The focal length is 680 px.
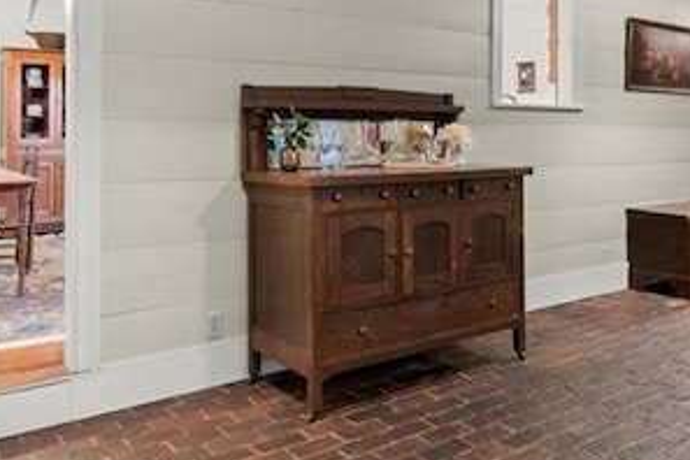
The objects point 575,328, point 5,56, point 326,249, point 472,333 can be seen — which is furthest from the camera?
point 5,56

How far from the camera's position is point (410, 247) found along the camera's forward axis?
3.28 meters

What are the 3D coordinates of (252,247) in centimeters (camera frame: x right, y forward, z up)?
(-46, 347, -7)

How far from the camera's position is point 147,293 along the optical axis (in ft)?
10.6

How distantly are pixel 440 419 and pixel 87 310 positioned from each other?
1.62m

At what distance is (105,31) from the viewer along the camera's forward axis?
9.67 feet

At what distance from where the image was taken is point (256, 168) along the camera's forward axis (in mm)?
3388

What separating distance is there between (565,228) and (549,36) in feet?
4.88

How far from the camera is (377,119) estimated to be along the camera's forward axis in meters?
3.80

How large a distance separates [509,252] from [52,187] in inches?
215

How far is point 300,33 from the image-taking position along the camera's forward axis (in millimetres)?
3505

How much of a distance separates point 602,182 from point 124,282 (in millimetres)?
3656

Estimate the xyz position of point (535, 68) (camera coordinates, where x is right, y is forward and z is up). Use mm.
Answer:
(1640, 5666, 1396)

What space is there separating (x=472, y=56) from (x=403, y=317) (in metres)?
1.87

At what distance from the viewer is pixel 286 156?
3.27 metres

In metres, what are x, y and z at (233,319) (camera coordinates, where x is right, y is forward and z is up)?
(-0.56, 3.51, -0.43)

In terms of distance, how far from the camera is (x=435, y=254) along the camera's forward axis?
3.41m

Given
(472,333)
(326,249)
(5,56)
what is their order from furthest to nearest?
(5,56) → (472,333) → (326,249)

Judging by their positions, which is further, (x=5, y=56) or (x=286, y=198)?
(x=5, y=56)

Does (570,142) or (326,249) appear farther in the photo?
(570,142)

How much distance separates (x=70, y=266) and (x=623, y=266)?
4.12 metres

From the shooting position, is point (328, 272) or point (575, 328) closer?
point (328, 272)

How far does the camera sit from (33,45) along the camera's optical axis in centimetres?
736
